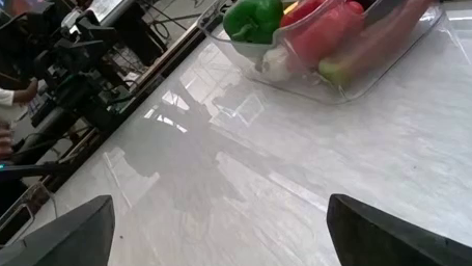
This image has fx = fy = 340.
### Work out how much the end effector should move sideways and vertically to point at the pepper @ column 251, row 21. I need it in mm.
68 to the right; 63 up

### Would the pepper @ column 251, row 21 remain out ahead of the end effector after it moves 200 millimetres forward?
yes

